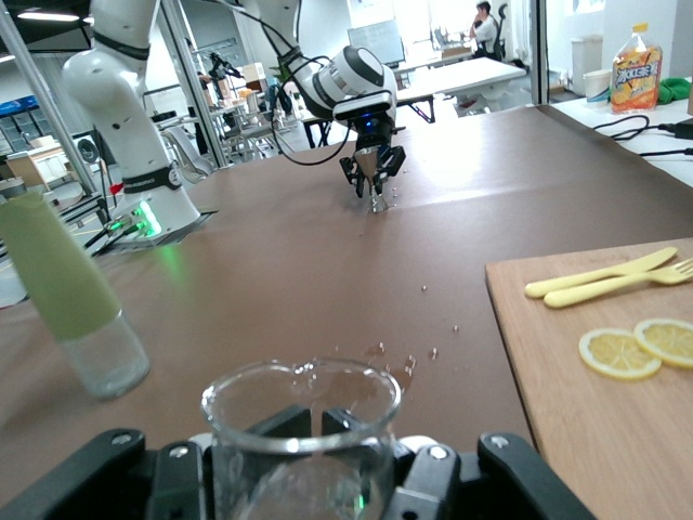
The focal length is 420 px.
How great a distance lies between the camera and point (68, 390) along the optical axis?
0.505 metres

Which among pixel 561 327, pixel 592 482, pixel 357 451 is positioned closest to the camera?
pixel 357 451

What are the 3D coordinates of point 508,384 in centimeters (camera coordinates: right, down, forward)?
(13.9, 10.7, 36.4)

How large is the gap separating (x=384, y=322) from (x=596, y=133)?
0.780 meters

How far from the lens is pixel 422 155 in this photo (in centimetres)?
111.3

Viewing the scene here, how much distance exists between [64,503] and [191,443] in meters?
0.037

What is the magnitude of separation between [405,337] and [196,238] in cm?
62.4

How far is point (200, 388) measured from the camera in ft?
1.495

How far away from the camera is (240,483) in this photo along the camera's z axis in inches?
3.67

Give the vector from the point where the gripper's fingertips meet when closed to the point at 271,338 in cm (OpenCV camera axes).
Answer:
(-8.4, 3.4, 34.8)

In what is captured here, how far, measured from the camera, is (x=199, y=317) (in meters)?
0.597

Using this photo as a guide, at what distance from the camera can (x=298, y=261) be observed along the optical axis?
27.30 inches

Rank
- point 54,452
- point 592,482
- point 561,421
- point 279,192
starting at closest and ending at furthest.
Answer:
point 592,482 < point 561,421 < point 54,452 < point 279,192

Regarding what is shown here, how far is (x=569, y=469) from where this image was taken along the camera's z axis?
0.875ft

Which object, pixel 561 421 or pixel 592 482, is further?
pixel 561 421

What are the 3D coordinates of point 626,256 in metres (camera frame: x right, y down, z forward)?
(0.309, -0.006, 0.463)

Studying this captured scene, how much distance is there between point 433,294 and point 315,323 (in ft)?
0.492

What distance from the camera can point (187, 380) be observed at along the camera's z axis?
0.472 metres

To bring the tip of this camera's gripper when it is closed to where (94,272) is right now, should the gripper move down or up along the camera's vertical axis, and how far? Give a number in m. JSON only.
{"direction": "up", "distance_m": 0.048}

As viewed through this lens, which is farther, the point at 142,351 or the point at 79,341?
the point at 142,351

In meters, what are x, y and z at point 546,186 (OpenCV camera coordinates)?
(0.347, -0.132, 0.734)

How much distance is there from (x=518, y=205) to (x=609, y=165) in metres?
0.221

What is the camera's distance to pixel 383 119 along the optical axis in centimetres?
83.9

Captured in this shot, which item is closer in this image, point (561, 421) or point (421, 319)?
point (561, 421)

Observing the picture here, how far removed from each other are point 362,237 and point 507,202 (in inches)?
10.07

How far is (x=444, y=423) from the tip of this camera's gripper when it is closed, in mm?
214

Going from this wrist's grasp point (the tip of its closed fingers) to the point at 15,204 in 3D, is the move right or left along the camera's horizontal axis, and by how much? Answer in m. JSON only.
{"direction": "left", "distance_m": 0.300}
